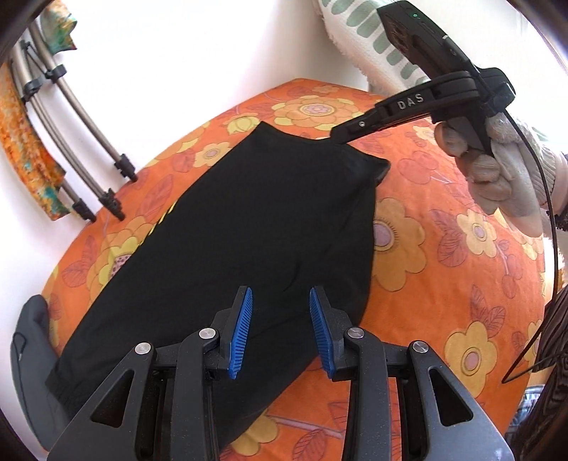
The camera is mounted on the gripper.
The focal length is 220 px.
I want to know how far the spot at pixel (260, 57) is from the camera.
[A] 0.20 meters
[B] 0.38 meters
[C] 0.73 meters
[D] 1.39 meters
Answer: [B]
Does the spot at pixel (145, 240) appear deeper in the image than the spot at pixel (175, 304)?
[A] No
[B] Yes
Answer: [B]
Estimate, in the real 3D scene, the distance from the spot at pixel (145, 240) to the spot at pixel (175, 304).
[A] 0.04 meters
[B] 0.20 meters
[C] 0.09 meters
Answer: [C]
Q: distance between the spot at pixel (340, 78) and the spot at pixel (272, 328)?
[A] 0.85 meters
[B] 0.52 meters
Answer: [A]
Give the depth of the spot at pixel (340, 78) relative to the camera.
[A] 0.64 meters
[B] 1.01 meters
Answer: [A]
